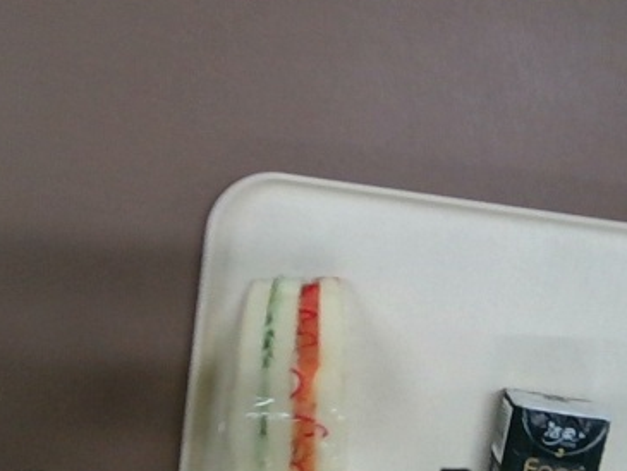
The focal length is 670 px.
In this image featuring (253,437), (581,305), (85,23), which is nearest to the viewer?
(253,437)

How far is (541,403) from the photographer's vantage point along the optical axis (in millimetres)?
349

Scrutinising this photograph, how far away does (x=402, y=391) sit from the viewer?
365mm

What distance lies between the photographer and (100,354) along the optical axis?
1.183 ft

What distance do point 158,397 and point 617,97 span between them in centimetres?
29.5

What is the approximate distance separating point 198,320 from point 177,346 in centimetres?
2.1

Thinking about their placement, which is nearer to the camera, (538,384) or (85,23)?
(85,23)

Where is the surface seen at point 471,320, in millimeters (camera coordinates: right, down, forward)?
(87, 47, 362)

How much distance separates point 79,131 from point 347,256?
15.3 cm

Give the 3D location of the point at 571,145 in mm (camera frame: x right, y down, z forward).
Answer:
(137, -48, 353)

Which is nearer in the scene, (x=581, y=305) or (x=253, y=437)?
(x=253, y=437)

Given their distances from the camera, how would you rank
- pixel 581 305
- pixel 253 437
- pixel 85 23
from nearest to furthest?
1. pixel 253 437
2. pixel 85 23
3. pixel 581 305

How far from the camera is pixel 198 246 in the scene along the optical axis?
355mm

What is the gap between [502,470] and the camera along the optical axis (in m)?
0.35

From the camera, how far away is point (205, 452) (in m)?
0.37

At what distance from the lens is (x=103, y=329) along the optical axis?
0.36 meters

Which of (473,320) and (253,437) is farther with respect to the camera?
(473,320)

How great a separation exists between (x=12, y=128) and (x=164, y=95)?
0.08 m

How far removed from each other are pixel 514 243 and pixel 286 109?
0.464 ft

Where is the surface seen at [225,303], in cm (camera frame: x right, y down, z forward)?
(-4.7, 3.7, 35.7)

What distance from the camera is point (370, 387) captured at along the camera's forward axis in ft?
1.20

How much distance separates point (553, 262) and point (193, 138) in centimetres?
20.4

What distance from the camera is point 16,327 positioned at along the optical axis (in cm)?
35.8
